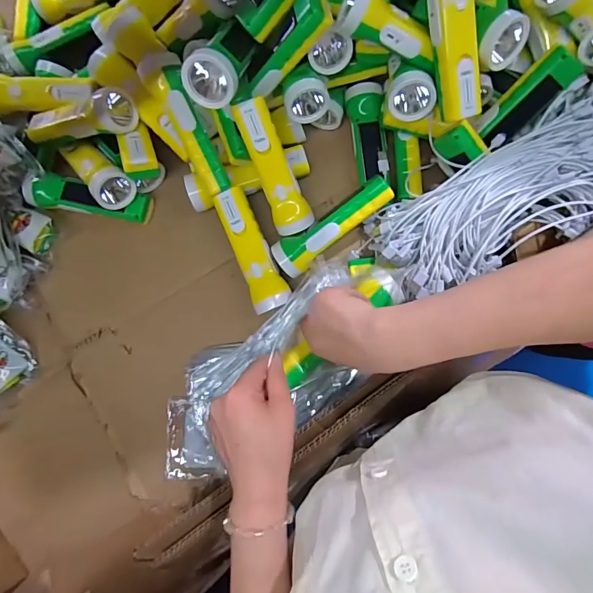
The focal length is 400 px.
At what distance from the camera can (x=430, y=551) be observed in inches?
7.82

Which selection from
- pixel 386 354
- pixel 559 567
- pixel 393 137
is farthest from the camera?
pixel 393 137

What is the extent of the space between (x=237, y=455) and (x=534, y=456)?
8.32 inches

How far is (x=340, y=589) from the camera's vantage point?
0.222 metres

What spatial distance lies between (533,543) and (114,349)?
21.17 inches

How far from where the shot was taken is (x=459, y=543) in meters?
0.192

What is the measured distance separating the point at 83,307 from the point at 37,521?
1.069 feet

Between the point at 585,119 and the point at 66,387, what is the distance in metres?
0.759

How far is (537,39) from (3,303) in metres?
0.775

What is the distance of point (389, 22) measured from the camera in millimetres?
393

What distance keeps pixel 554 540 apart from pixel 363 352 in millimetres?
181

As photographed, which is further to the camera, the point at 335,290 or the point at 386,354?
the point at 335,290

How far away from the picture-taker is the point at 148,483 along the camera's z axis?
557 millimetres

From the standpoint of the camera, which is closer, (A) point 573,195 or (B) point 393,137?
(A) point 573,195

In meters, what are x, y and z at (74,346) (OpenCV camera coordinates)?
(-0.314, 0.070, 0.590)

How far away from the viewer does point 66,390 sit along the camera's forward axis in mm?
630

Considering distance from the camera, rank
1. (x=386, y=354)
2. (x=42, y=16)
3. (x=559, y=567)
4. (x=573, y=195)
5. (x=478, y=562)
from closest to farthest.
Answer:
(x=559, y=567) → (x=478, y=562) → (x=386, y=354) → (x=573, y=195) → (x=42, y=16)

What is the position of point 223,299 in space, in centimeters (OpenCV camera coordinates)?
(-11.1, 0.3, 62.7)

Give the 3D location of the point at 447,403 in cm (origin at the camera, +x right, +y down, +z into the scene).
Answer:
(12.0, 8.4, 31.4)

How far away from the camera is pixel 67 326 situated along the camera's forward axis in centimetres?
59.3

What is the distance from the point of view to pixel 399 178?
0.520m

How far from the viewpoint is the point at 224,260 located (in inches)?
23.99

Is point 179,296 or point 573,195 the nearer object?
point 573,195
